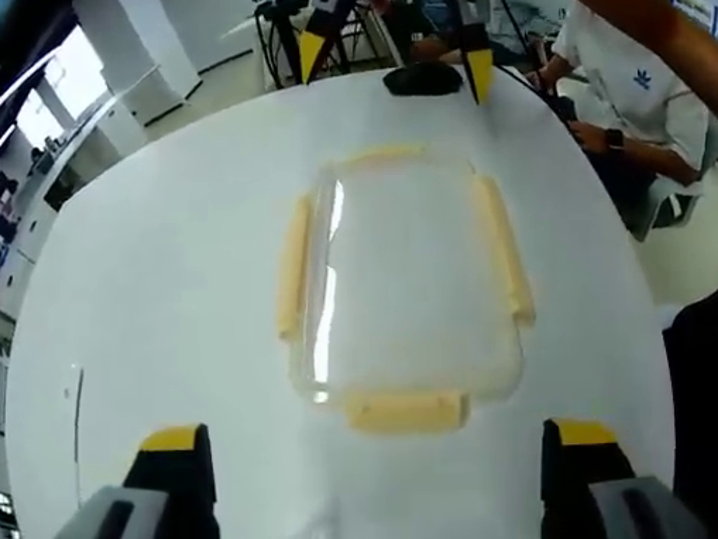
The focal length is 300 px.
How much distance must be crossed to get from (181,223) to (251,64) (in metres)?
3.762

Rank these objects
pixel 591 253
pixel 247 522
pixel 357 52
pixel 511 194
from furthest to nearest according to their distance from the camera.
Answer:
pixel 357 52 > pixel 511 194 > pixel 591 253 > pixel 247 522

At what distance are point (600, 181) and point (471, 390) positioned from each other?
22.9 cm

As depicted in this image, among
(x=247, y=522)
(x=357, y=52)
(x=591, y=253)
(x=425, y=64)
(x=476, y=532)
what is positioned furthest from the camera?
(x=357, y=52)

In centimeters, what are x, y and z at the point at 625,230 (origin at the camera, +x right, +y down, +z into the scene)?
(22.2, -3.8, 17.3)

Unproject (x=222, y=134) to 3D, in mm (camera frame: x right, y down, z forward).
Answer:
(-198, -196, 366)

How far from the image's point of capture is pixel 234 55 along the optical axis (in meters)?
3.217

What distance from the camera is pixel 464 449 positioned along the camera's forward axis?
0.438 feet

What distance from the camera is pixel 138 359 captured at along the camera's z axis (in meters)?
0.209

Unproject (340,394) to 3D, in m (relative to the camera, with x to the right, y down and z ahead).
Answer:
(-0.011, 0.073, 0.163)

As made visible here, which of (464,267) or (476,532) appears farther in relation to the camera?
(464,267)

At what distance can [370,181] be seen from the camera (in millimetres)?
244

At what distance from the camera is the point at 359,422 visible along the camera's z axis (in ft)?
0.496

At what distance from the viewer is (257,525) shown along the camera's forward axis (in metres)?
0.128

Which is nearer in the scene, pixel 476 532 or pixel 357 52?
pixel 476 532

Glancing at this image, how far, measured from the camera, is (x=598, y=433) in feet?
0.196

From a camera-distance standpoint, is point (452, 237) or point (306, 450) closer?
point (306, 450)

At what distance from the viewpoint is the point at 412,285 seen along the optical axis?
18.8 centimetres

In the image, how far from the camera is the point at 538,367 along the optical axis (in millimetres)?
146

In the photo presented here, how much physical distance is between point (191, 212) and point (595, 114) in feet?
2.903

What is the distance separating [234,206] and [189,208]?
0.239 ft

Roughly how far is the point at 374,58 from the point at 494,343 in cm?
262.5

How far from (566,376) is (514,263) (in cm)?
8.1
